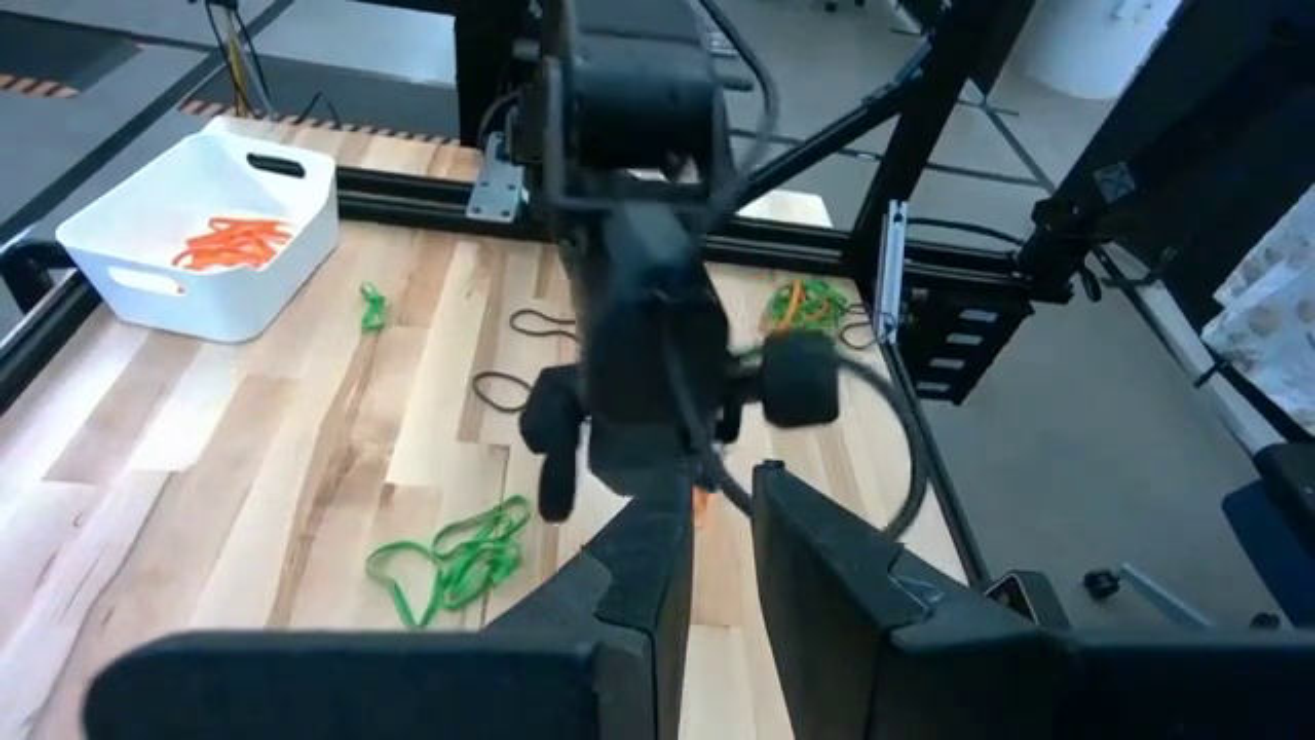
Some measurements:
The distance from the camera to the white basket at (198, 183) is 63.0 centimetres.
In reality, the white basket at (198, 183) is 22.4 centimetres wide.
